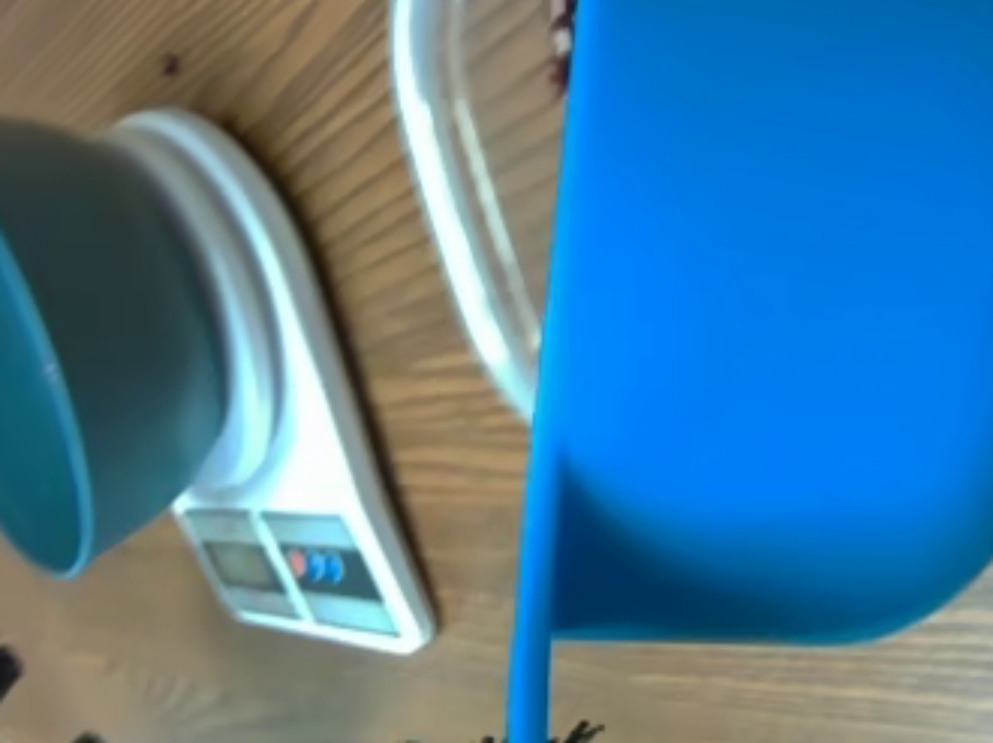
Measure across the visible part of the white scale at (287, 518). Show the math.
Actual span ≈ 21.7 cm
Edges: (148, 113), (329, 640)
Apparent span = √((329 - 148)² + (640 - 113)²) = 557 px
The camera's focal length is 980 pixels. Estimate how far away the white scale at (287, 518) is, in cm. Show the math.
Depth = focal length × actual span / apparent span = 980 × 21.7 / 557 = 38.2 cm
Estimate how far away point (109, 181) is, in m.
0.310
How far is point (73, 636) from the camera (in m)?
0.721
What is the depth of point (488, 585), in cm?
34.9
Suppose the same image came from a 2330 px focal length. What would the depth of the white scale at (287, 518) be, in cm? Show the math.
Depth = focal length × actual span / apparent span = 2330 × 21.7 / 557 = 90.8 cm
